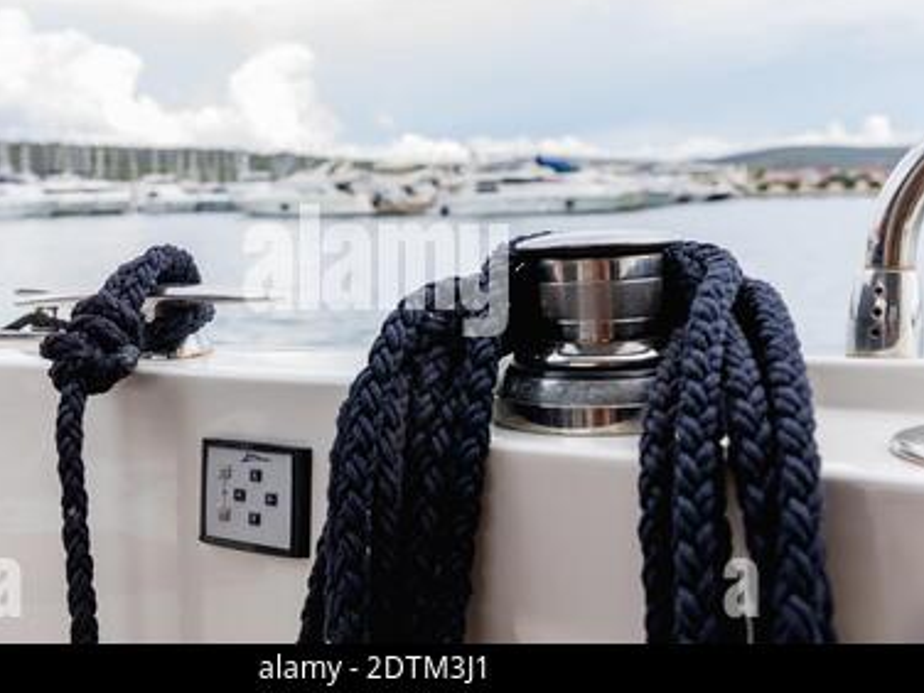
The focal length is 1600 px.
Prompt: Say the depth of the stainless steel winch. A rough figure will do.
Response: 4 feet

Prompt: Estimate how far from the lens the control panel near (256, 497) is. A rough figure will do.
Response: 5 feet

